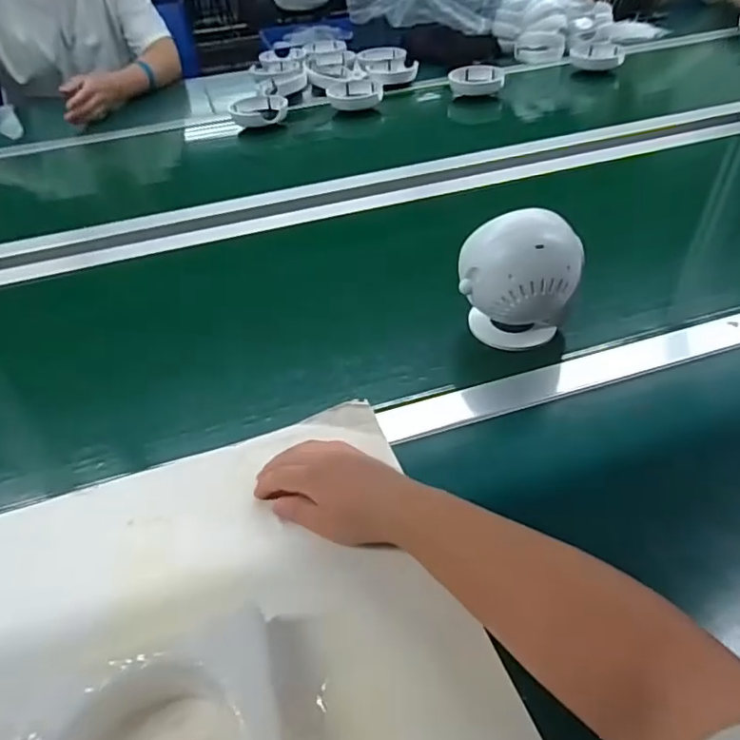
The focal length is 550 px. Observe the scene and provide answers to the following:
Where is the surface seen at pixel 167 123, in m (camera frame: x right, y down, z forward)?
(-0.531, -0.648, 1.451)

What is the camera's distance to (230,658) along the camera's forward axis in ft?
1.106

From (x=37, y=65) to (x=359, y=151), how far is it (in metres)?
0.848

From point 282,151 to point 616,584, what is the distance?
3.570ft

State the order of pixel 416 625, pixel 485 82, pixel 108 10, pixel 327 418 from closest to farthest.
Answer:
pixel 416 625
pixel 327 418
pixel 485 82
pixel 108 10

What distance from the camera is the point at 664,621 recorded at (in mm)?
298

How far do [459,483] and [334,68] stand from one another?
1.153 meters

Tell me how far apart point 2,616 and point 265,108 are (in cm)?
102.7

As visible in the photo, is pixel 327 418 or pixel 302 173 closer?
pixel 327 418

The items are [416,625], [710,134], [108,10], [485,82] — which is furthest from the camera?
[108,10]

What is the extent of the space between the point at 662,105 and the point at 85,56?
1.777 metres

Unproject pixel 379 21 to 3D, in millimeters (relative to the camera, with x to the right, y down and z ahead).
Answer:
(29, -1029, 1631)

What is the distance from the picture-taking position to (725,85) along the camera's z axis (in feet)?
5.639

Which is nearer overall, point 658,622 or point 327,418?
point 658,622

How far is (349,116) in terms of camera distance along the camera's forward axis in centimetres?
119.2

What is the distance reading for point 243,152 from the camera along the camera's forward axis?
1.161 m

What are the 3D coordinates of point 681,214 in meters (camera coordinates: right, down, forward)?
(0.647, -0.323, 1.147)

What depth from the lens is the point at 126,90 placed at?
50.77 inches

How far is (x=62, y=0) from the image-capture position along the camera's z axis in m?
1.310

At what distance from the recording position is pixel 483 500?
479 mm

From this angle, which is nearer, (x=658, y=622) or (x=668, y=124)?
(x=658, y=622)

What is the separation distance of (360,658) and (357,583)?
0.047 metres

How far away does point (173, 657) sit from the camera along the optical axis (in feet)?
1.117
